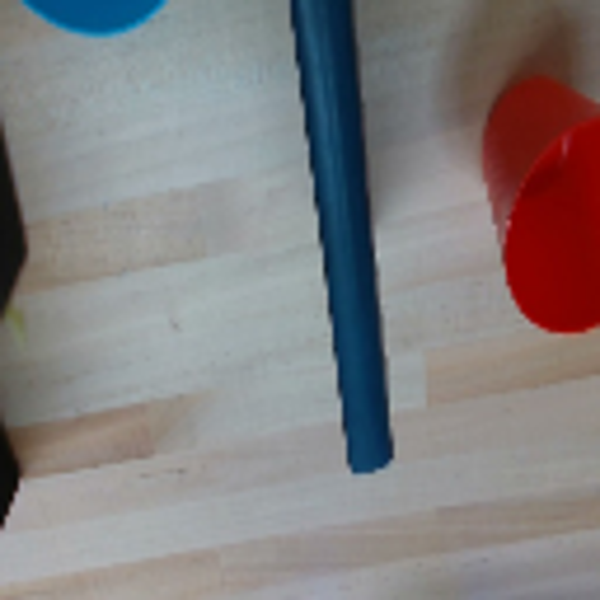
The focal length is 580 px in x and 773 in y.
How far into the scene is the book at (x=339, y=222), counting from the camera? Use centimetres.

28.0 cm.

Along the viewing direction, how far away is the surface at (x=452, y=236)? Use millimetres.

354 mm.

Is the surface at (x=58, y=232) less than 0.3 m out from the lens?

No.

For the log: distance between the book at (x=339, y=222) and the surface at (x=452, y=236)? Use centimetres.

10.4 cm.

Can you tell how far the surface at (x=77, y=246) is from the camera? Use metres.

0.357 m.

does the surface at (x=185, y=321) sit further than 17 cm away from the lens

Yes.

